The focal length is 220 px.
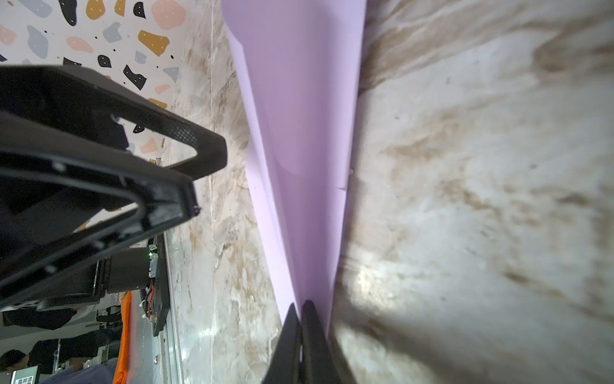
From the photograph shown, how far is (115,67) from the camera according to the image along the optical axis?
452mm

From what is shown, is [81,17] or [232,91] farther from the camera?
[81,17]

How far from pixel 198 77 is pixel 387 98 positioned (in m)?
0.320

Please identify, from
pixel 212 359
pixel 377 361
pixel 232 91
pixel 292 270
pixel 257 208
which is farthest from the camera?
pixel 232 91

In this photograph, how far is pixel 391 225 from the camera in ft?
0.242

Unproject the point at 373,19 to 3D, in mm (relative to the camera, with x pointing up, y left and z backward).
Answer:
(64, -28, -87)

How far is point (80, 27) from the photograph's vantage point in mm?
404

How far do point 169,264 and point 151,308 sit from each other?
0.247ft

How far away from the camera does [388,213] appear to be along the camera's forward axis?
7.5 centimetres

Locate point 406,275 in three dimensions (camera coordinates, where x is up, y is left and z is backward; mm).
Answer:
(-25, -33, -68)

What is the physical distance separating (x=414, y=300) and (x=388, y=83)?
0.229ft

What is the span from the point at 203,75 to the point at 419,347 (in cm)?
33.9

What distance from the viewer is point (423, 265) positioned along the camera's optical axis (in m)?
0.065

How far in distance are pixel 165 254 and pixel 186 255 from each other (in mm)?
132

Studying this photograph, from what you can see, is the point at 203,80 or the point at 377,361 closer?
the point at 377,361

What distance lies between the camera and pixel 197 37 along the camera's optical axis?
342 mm

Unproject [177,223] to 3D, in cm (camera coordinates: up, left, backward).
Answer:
(-1.0, 4.2, -7.2)

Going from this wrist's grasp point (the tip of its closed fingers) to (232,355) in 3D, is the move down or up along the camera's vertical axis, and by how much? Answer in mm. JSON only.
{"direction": "down", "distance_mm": 56}

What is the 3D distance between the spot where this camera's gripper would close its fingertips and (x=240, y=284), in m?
0.072

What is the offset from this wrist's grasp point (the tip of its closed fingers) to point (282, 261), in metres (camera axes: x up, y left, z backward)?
(0.015, 0.010, -0.019)

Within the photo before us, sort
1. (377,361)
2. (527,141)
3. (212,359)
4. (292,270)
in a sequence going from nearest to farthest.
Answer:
1. (527,141)
2. (377,361)
3. (292,270)
4. (212,359)

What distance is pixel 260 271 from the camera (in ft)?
0.434

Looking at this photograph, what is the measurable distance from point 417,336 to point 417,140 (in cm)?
5.6

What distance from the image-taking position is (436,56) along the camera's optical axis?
68 millimetres

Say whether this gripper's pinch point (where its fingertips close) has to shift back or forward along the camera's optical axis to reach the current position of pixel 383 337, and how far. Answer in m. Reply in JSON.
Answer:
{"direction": "back", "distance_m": 0.022}

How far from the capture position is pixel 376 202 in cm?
7.9

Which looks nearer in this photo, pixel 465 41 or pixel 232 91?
pixel 465 41
